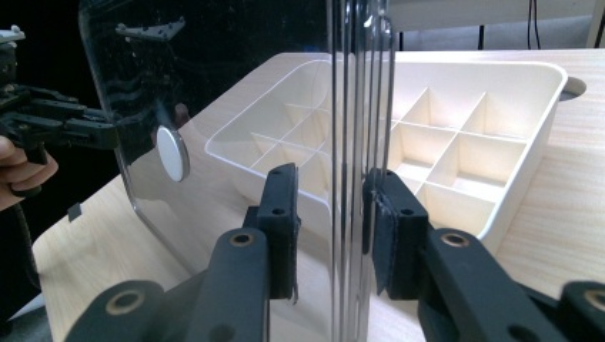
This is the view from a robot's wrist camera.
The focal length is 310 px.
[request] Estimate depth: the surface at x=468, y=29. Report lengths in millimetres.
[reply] 1715 mm, roughly.
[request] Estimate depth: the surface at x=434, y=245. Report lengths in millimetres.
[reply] 69 mm, roughly.
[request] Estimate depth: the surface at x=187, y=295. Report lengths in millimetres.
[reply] 61 mm, roughly.
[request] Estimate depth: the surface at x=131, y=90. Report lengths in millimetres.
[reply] 244 mm, roughly.
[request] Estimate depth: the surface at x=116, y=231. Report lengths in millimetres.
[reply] 430 mm, roughly.
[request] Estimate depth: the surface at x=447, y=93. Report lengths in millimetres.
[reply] 316 mm, roughly.
